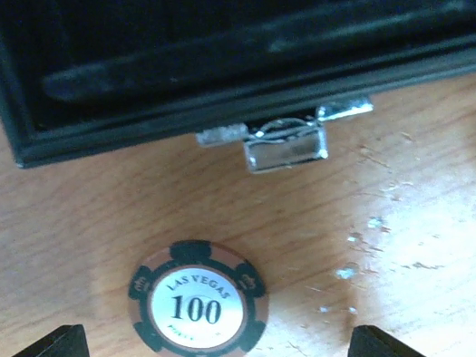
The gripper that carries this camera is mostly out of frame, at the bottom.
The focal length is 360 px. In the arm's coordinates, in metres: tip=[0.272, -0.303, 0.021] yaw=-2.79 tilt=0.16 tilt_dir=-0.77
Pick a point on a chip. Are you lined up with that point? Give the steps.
Chip: pixel (198, 298)
Spot straight below the gripper: (220, 328)
Error right in the picture ~ -0.007 m
Error up in the picture ~ 0.010 m
Picture right, in the arm's axes = (cos(yaw), sin(yaw)) = (cos(-2.79), sin(-2.79)) = (-0.939, -0.344)
Picture up, in the arm's axes = (-sin(yaw), cos(yaw)) = (0.344, -0.939)
Move = error right * picture right + error up * picture up = -0.007 * (-0.939, -0.344) + 0.010 * (0.344, -0.939) = (0.010, -0.007) m
New position = tip + move = (0.272, -0.303) + (0.010, -0.007) = (0.282, -0.310) m
Length of the move = sqrt(0.010**2 + (-0.007)**2) = 0.012 m
Lined up (within 0.02 m)? 0.012 < 0.02, so yes
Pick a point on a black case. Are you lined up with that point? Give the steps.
Black case: pixel (97, 76)
Spot straight below the gripper: (220, 328)
Error right in the picture ~ -0.015 m
Error up in the picture ~ 0.065 m
Picture right, in the arm's axes = (cos(yaw), sin(yaw)) = (cos(-2.79), sin(-2.79)) = (-0.939, -0.344)
Picture up, in the arm's axes = (-sin(yaw), cos(yaw)) = (0.344, -0.939)
Move = error right * picture right + error up * picture up = -0.015 * (-0.939, -0.344) + 0.065 * (0.344, -0.939) = (0.036, -0.056) m
New position = tip + move = (0.272, -0.303) + (0.036, -0.056) = (0.308, -0.359) m
Length of the move = sqrt(0.036**2 + (-0.056)**2) = 0.067 m
Lined up (within 0.02 m)? 0.067 >= 0.02, so no
